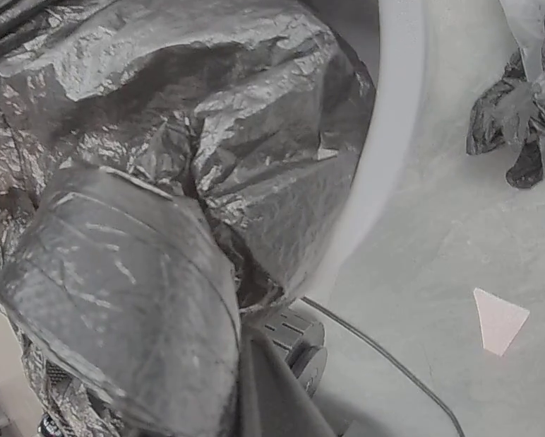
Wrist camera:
Is it the surface at (307,312) or the surface at (404,96) that's farther from the camera?
Answer: the surface at (307,312)
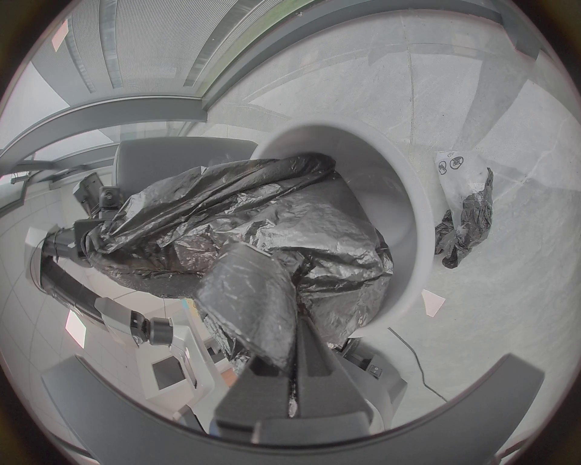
Is it the surface at (397,314) or the surface at (264,154) that's farther from the camera?
Answer: the surface at (264,154)
